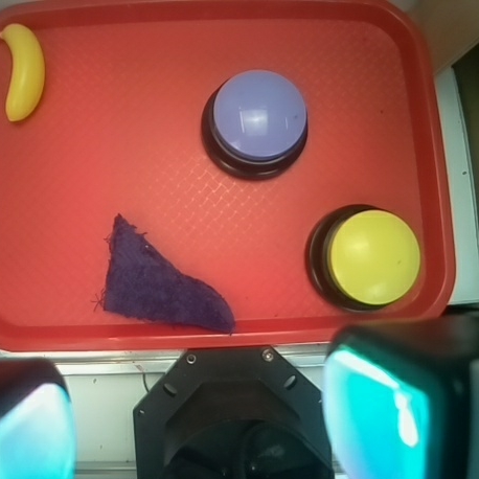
Q1. Could you tell me whether the glossy lavender-domed purple button near x=259, y=117 would fit into a gap 2 inches wide?
A1. No.

Q2. distance the yellow-topped button near x=373, y=258 and the glossy lavender-domed purple button near x=259, y=117
In inches, please.
A2. 5.3 inches.

Q3. What would you say the width of the yellow-topped button near x=373, y=258 is? In inches, please.
A3. 2.7 inches.

Q4. How far from the camera would you say the glossy lavender-domed purple button near x=259, y=117 is? In inches, please.
A4. 10.3 inches.

